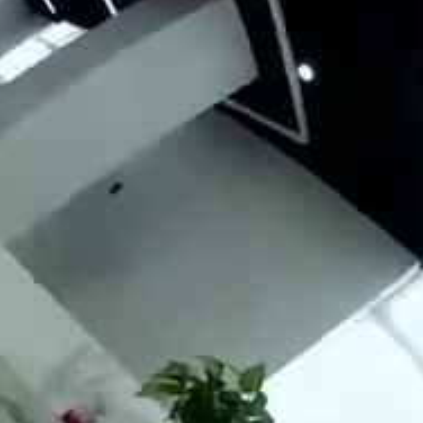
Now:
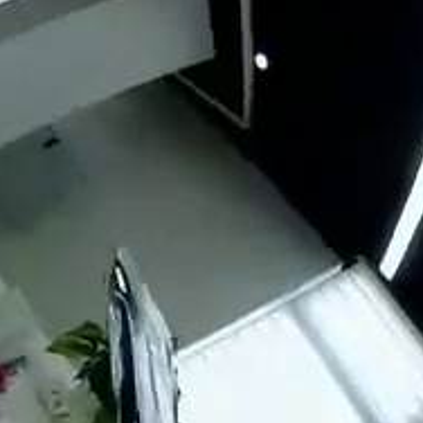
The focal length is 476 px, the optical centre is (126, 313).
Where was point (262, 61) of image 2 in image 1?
[306, 73]
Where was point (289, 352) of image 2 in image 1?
[377, 359]
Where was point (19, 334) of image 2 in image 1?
[97, 381]
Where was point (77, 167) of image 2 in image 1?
[145, 207]
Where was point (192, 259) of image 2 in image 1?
[271, 283]
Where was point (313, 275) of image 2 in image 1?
[393, 279]
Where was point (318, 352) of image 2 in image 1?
[408, 357]
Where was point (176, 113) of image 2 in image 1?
[233, 139]
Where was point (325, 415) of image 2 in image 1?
[422, 420]
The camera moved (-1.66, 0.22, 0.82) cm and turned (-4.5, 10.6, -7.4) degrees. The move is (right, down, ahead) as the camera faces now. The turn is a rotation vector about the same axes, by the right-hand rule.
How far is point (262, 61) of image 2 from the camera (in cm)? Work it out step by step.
Match in image 1: (306, 73)
Lens distortion: too large to triangulate
Depth by eye ≈ 269.2 cm
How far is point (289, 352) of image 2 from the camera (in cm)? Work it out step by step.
Match in image 1: (377, 359)
Lens distortion: too large to triangulate
Depth by eye ≈ 268.2 cm
